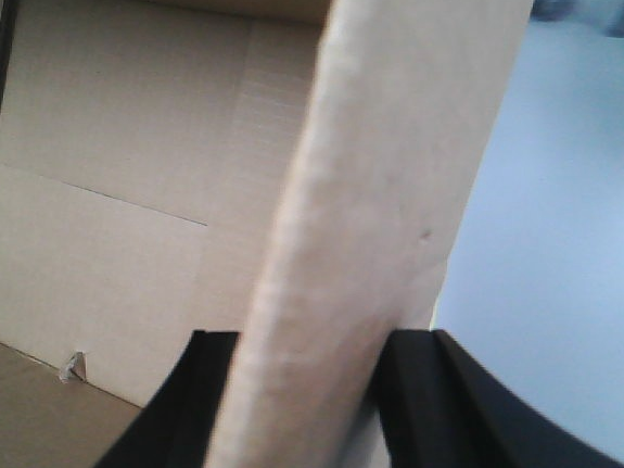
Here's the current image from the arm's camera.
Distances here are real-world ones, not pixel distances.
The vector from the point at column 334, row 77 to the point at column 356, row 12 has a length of 1 cm.
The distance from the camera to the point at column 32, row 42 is 38 cm.
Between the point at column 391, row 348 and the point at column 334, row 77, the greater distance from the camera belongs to the point at column 391, row 348.
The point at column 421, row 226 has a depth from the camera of 13 cm.
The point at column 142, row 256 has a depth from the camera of 35 cm.
